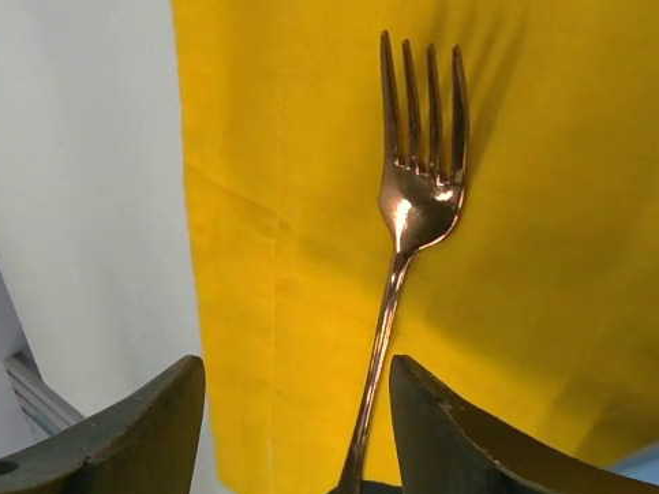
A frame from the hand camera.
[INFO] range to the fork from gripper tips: 5.7 cm.
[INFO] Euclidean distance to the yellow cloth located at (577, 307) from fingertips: 7.3 cm.
